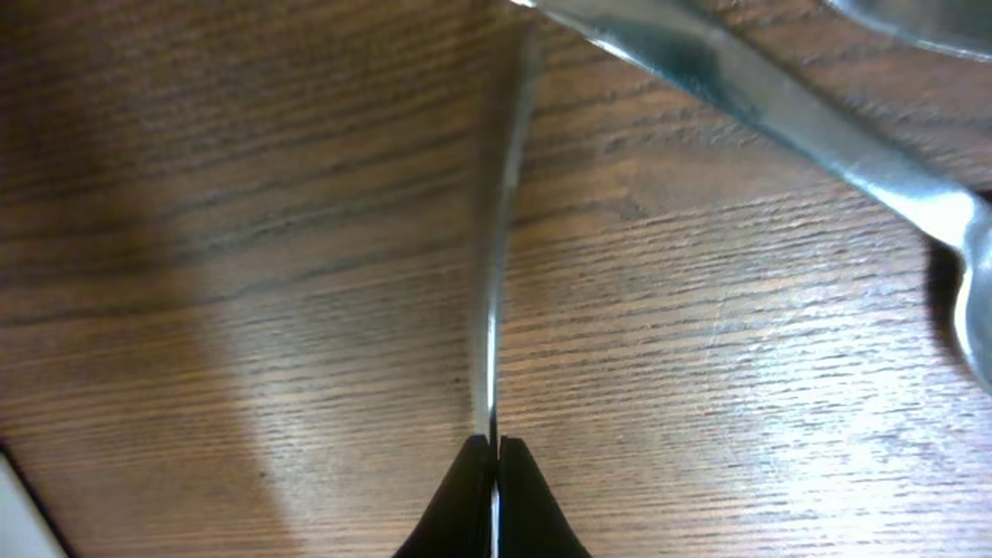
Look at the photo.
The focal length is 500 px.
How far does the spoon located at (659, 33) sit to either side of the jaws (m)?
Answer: right by 0.027
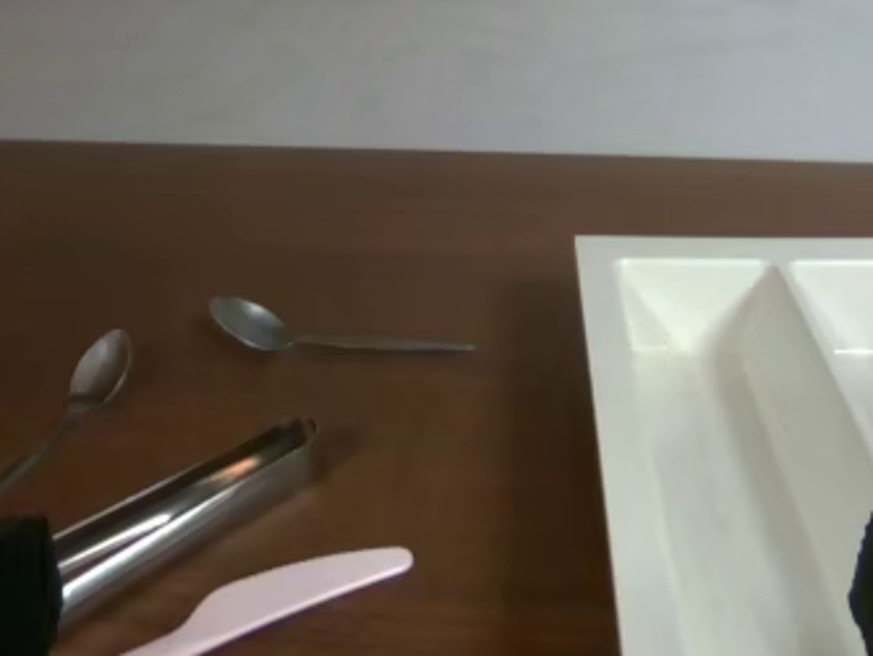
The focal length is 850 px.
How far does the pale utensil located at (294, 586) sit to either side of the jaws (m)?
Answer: left by 0.058
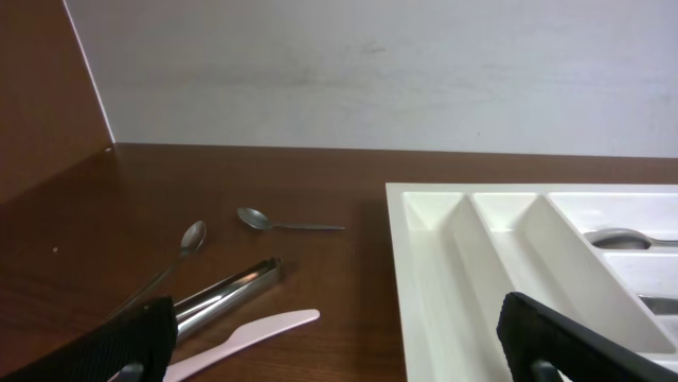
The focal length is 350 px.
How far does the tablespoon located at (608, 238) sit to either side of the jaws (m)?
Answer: right by 0.297
